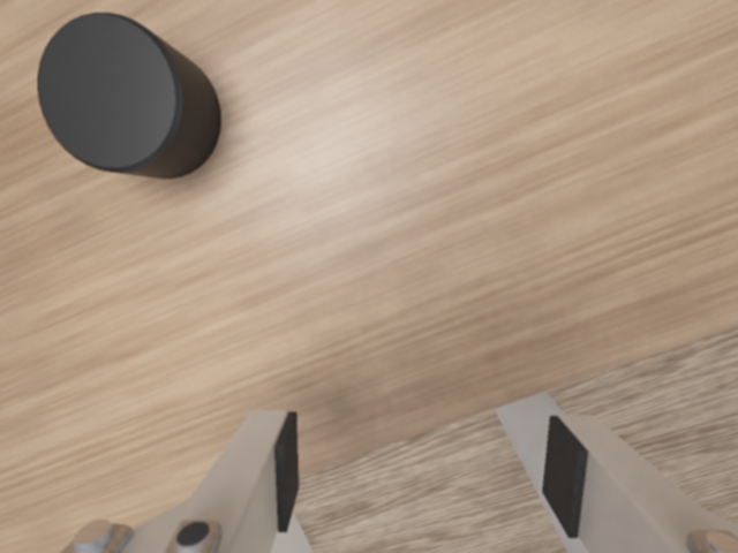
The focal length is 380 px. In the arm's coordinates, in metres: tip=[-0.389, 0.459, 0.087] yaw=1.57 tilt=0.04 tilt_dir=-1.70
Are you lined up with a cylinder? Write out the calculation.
Cylinder: at (126, 99)
Going straight down, the gripper lands at: (413, 389)
Gap right in the image ~ -0.075 m
Gap up in the image ~ 0.088 m
Image right, in the arm's axes = (cos(yaw), sin(yaw)) = (cos(1.57), sin(1.57)) = (0.001, 1.000)
Image up, in the arm's axes = (-sin(yaw), cos(yaw)) = (-1.000, 0.001)
Move = gap right * image right + gap up * image up = -0.075 * (0.001, 1.000) + 0.088 * (-1.000, 0.001) = (-0.088, -0.075) m
Goal = tip + move = (-0.389, 0.459) + (-0.088, -0.075) = (-0.477, 0.384) m
Length of the move = sqrt((-0.088)**2 + (-0.075)**2) = 0.116 m
Lined up (within 0.02 m)? 0.116 >= 0.02, so no
